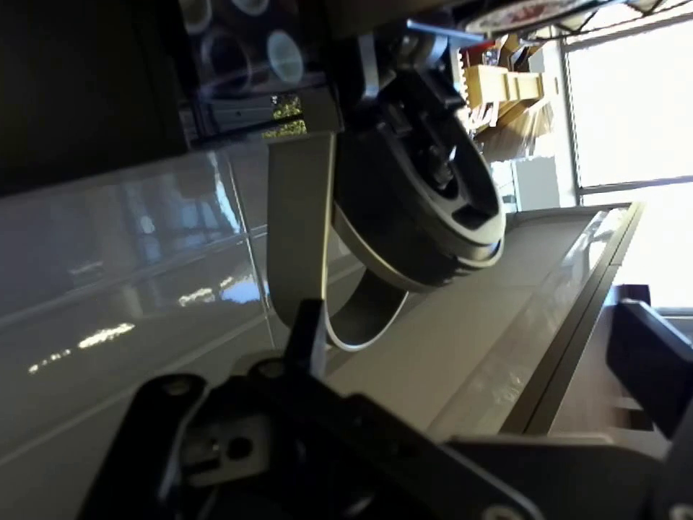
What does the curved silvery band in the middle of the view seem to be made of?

Metal, or metal-look plastic

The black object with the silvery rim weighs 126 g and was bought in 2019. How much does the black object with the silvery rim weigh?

126 g

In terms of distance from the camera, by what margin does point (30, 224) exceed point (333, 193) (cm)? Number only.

21

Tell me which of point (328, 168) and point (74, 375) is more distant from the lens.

point (74, 375)

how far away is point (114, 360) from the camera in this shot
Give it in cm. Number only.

50

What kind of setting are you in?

I'm indoors, near glossy tile-like panels and a bright window.

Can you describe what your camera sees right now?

A rounded black object with a silvery rim and a curved silvery band is in the middle of the view, with my dark gripper parts in front of it. Glossy panels with thin seams are on the left, and a bright window is on the right. The view appears to be tilted, and some tan items sit in the background near the window.

